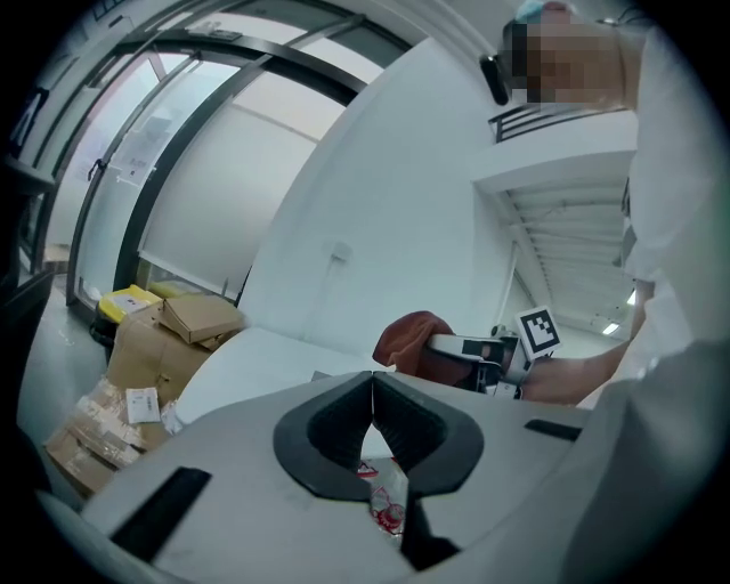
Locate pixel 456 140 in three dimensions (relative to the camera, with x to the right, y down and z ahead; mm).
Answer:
(781, -1314, 1123)

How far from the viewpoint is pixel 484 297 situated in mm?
1513

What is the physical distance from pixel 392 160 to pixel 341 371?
1.220 metres

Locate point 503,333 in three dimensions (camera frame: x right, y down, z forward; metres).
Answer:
(0.209, 0.068, 0.221)

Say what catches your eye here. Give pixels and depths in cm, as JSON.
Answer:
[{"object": "cloth", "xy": [410, 341], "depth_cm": 23.3}]

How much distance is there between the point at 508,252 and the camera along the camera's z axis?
65.97 inches

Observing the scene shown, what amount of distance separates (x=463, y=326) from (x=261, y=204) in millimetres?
1831

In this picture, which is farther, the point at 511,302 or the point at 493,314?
the point at 511,302

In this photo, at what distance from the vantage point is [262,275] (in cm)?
71.4

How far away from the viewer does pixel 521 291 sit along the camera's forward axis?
94.96 inches

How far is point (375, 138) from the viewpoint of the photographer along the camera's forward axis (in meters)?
0.851

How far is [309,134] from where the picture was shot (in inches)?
36.81

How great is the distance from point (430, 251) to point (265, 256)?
3.259ft

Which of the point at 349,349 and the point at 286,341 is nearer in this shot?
the point at 286,341

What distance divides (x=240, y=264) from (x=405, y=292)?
1.058 metres

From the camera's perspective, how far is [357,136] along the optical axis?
31.71 inches

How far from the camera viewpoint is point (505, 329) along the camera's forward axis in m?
0.225
